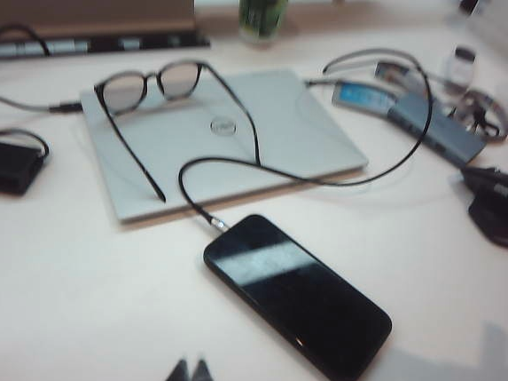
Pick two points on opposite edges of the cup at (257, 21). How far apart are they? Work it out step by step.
Real size: about 6.4 cm
Edge pixels: (239, 21), (281, 21)
Size in pixels = 281 - 239 = 42 px
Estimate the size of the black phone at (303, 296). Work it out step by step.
Real size: about 16.3 cm
Edge pixels: (229, 230), (372, 359)
Size in pixels = sqrt((372 - 229)^2 + (359 - 230)^2) = 193 px
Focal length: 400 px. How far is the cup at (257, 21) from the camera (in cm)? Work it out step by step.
Depth = focal length * real size / size in pixels = 400 * 6.4 / 42 = 61.0 cm
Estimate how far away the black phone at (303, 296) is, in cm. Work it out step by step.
Depth = focal length * real size / size in pixels = 400 * 16.3 / 193 = 33.8 cm
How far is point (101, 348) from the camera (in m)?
0.310
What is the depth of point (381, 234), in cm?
42.4
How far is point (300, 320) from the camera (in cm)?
33.2
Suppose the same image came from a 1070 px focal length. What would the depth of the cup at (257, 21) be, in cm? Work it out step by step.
Depth = focal length * real size / size in pixels = 1070 * 6.4 / 42 = 163.0 cm
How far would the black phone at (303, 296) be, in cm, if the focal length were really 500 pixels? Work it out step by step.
Depth = focal length * real size / size in pixels = 500 * 16.3 / 193 = 42.2 cm
